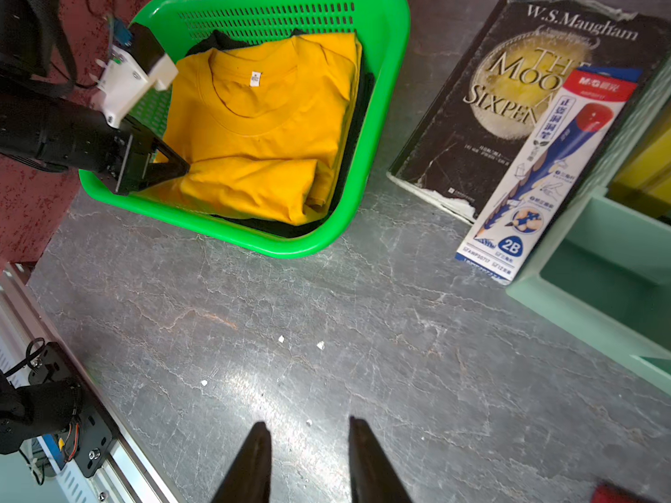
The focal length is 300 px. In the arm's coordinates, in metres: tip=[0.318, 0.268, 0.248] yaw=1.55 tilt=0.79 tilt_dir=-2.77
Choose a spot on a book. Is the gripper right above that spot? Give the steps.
Book: pixel (486, 117)
Spot straight below the gripper: (389, 379)
Gap right in the picture ≈ 0.112 m
Gap up in the picture ≈ 0.237 m
Picture right, in the arm's axes = (cos(yaw), sin(yaw)) = (cos(1.55), sin(1.55)) = (0.021, 1.000)
Picture up, in the arm's axes = (-sin(yaw), cos(yaw)) = (-1.000, 0.021)
Move = gap right × picture right + gap up × picture up = 0.112 × (0.021, 1.000) + 0.237 × (-1.000, 0.021) = (-0.235, 0.117) m
Target = tip + move = (0.318, 0.268) + (-0.235, 0.117) = (0.083, 0.385) m
Distance to move = √((-0.235)² + 0.117²) = 0.263 m
Lined up (within 0.02 m)? 0.263 ≥ 0.02, so no
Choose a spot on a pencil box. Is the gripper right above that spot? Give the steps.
Pencil box: pixel (543, 174)
Spot straight below the gripper: (389, 379)
Gap right in the picture ≈ 0.143 m
Gap up in the picture ≈ 0.163 m
Picture right, in the arm's axes = (cos(yaw), sin(yaw)) = (cos(1.55), sin(1.55)) = (0.021, 1.000)
Picture up, in the arm's axes = (-sin(yaw), cos(yaw)) = (-1.000, 0.021)
Move = gap right × picture right + gap up × picture up = 0.143 × (0.021, 1.000) + 0.163 × (-1.000, 0.021) = (-0.160, 0.146) m
Target = tip + move = (0.318, 0.268) + (-0.160, 0.146) = (0.158, 0.414) m
Distance to move = √((-0.160)² + 0.146²) = 0.217 m
Lined up (within 0.02 m)? 0.217 ≥ 0.02, so no
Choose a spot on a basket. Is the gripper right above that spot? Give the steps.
Basket: pixel (386, 93)
Spot straight below the gripper: (389, 379)
Gap right in the picture ≈ 0.022 m
Gap up in the picture ≈ 0.228 m
Picture right, in the arm's axes = (cos(yaw), sin(yaw)) = (cos(1.55), sin(1.55)) = (0.021, 1.000)
Picture up, in the arm's axes = (-sin(yaw), cos(yaw)) = (-1.000, 0.021)
Move = gap right × picture right + gap up × picture up = 0.022 × (0.021, 1.000) + 0.228 × (-1.000, 0.021) = (-0.228, 0.027) m
Target = tip + move = (0.318, 0.268) + (-0.228, 0.027) = (0.090, 0.295) m
Distance to move = √((-0.228)² + 0.027²) = 0.230 m
Lined up (within 0.02 m)? 0.230 ≥ 0.02, so no
